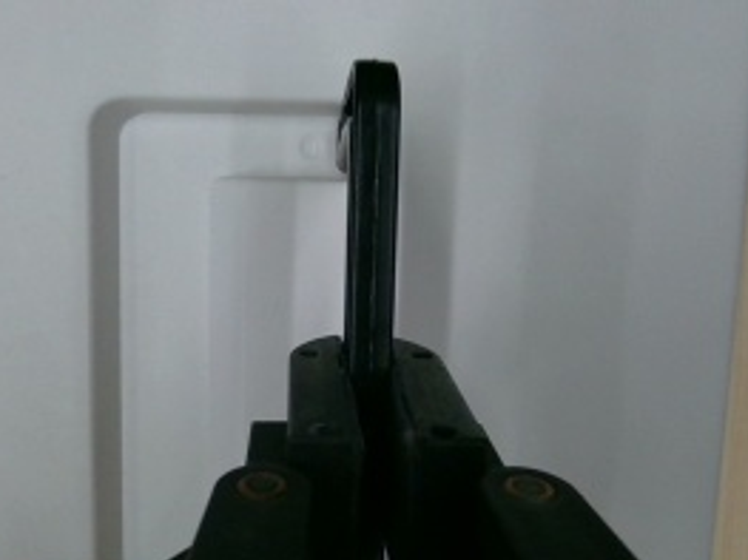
Need the thin black carrying handle at (368, 132)'s length. Use meters. Leave out the unit.
0.047

What's the depth of the thin black carrying handle at (368, 132) in this frame? Use meters. Leave out the unit.
0.089

